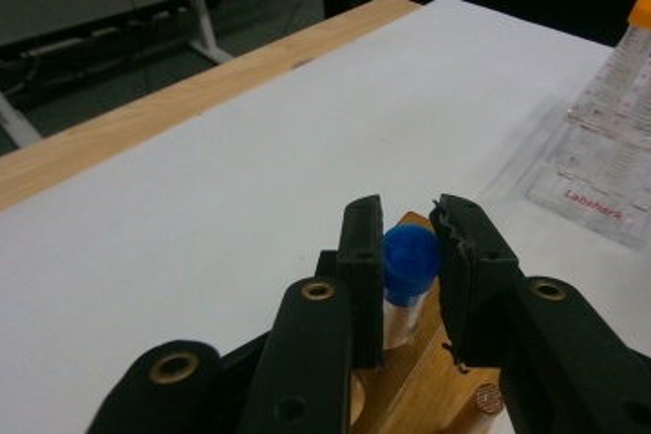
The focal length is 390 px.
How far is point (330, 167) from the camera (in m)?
0.302
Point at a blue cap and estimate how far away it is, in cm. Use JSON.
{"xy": [411, 243], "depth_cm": 8.6}
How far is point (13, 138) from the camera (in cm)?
123.9
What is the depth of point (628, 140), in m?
0.223
